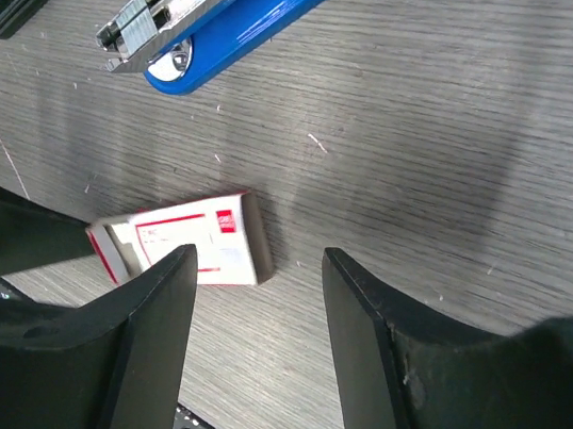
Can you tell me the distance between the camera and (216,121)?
0.18 meters

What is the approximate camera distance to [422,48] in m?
0.13

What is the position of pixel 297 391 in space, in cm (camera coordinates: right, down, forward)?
(0.5, 8.2, 19.7)

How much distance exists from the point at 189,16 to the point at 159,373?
0.11 metres

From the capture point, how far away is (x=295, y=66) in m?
0.15

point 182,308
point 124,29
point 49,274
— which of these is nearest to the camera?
point 182,308

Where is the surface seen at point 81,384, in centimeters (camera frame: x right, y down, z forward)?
(-2.8, 2.3, 5.6)

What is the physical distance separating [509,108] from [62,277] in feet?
0.92

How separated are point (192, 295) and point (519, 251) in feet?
0.34

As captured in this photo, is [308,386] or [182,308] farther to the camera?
[308,386]

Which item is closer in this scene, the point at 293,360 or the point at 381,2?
the point at 381,2

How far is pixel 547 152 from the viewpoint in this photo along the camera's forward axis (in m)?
0.12

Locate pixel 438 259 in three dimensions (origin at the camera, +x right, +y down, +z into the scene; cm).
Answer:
(5.2, 1.5, 14.6)

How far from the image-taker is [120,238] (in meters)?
0.21

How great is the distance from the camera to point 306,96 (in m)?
0.15

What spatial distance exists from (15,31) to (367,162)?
0.715ft

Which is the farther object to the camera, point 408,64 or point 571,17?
point 408,64

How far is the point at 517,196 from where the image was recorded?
0.421 feet

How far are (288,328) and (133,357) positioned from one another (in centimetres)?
11.7

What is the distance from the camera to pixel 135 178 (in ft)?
0.70

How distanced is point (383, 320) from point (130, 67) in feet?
0.42

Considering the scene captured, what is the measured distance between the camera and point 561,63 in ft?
0.37

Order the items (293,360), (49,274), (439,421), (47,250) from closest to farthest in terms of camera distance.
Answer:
(439,421), (293,360), (47,250), (49,274)
